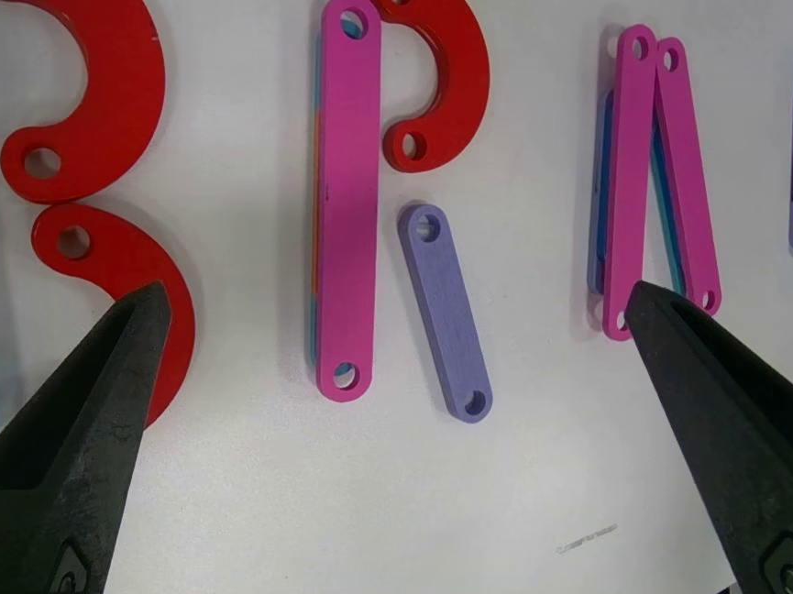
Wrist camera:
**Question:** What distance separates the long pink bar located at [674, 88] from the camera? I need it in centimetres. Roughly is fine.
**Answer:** approx. 25 centimetres

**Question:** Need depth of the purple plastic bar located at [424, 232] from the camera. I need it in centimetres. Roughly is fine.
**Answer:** approx. 22 centimetres

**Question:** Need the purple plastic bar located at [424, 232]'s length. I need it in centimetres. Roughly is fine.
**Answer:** approx. 9 centimetres

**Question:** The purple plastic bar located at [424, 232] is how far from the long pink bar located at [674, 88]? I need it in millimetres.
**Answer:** approx. 136 millimetres

